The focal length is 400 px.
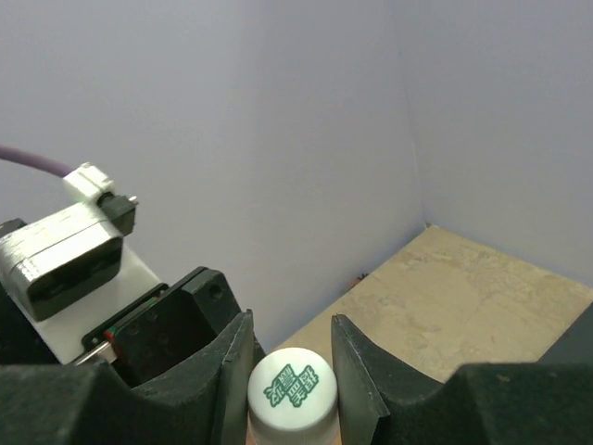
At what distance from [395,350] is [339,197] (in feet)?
0.979

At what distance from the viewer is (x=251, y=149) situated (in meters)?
0.659

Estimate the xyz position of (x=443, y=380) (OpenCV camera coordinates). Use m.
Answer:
(0.228, 0.246, 0.618)

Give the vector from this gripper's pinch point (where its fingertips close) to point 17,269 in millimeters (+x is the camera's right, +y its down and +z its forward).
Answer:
(-104, -20, 5)

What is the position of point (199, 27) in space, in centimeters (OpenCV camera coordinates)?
(-13.5, -27.3, 56.3)

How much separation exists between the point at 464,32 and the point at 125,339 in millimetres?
663

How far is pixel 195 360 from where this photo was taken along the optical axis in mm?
93

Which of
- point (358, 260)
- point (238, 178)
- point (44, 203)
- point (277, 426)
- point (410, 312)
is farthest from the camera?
point (358, 260)

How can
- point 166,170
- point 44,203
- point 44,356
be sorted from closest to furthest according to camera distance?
point 44,356
point 44,203
point 166,170

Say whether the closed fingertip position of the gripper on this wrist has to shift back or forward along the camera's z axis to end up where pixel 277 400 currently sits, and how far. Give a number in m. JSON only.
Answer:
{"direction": "back", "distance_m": 0.030}

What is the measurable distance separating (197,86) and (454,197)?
54.7cm

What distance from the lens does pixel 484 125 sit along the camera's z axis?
0.686m

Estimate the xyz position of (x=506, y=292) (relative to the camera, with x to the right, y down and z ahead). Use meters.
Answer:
(0.376, 0.125, 0.712)

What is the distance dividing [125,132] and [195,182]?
0.406ft

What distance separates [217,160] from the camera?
0.635m

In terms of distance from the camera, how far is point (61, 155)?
0.523 metres

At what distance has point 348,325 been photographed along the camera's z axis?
0.122m

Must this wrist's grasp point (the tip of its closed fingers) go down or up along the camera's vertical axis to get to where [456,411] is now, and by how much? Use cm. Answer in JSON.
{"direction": "up", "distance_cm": 1.9}

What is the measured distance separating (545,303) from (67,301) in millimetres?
722

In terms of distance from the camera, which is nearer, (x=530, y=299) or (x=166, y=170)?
(x=166, y=170)

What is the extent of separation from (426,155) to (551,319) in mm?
381

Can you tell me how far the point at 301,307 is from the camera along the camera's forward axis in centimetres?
81.9

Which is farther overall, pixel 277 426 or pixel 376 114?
pixel 376 114

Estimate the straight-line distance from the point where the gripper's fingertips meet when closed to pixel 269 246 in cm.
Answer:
58.9

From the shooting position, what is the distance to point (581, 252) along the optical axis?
0.655 meters

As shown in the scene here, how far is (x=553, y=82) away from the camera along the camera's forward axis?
0.562 meters
